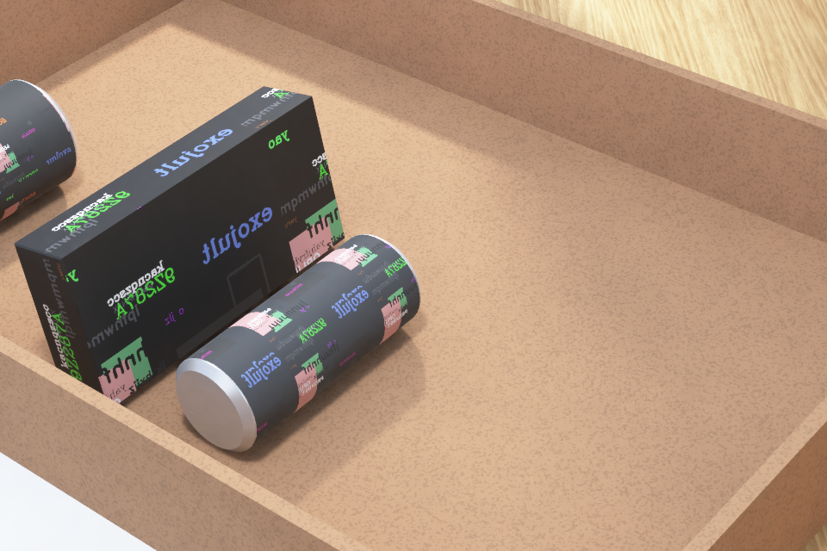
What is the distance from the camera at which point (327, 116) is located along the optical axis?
114.0cm

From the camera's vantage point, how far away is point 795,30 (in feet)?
3.988

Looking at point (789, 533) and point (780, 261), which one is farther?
point (780, 261)

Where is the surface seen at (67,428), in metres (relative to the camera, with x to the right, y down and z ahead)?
(-0.160, 0.071, 0.850)

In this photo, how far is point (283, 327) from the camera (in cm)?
89.5

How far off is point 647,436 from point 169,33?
492mm

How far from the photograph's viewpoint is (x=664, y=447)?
0.895 m

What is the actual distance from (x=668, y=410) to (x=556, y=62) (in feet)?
0.854

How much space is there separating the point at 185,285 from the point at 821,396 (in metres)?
0.326

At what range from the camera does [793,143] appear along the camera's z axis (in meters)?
1.000

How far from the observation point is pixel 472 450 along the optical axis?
89.7 cm

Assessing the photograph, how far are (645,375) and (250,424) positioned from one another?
8.15 inches

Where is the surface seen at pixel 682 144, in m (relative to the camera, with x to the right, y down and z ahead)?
(0.154, -0.075, 1.053)

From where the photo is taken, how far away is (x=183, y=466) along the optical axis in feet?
2.614

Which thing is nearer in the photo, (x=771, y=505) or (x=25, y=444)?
(x=771, y=505)

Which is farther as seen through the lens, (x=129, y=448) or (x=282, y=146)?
(x=282, y=146)

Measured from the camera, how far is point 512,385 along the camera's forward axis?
0.934 meters
